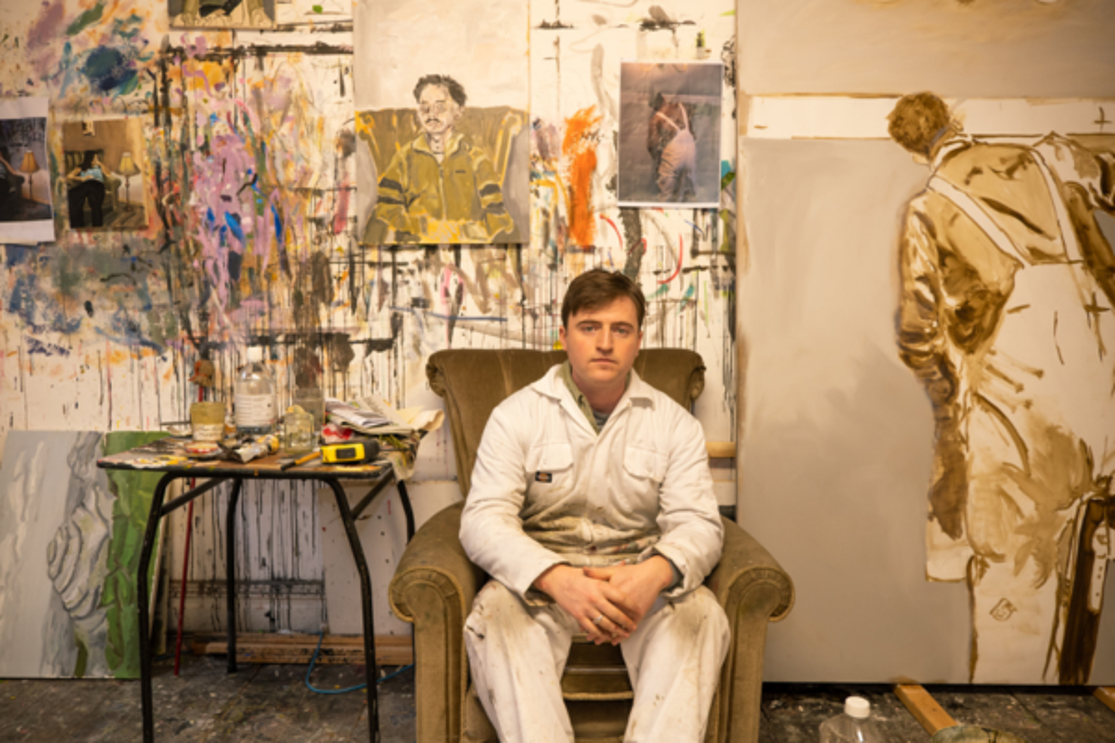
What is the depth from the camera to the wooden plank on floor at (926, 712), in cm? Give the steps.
Edges: (899, 683), (942, 729)
Physical size across the view: about 18.3 cm
Apparent size = sqrt((942 - 899)^2 + (729 - 683)^2) = 63 px
Focal length: about 680 px
Depth = focal length * physical size / apparent size = 680 * 18.3 / 63 = 197.5 cm
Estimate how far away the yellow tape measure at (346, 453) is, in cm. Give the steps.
Edges: (321, 456), (379, 449)
Physical size across the view: about 14.8 cm
Apparent size = sqrt((379 - 321)^2 + (456 - 449)^2) = 58 px
Depth = focal length * physical size / apparent size = 680 * 14.8 / 58 = 173.5 cm
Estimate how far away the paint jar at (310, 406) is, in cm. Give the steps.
Edges: (313, 386), (315, 433)
Physical size across the view: about 14.5 cm
Apparent size = sqrt((315 - 313)^2 + (433 - 386)^2) = 47 px
Depth = focal length * physical size / apparent size = 680 * 14.5 / 47 = 209.8 cm
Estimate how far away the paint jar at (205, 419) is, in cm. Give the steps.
Edges: (207, 401), (207, 441)
Physical size across the view: about 11.6 cm
Apparent size = 441 - 401 = 40 px
Depth = focal length * physical size / apparent size = 680 * 11.6 / 40 = 197.2 cm
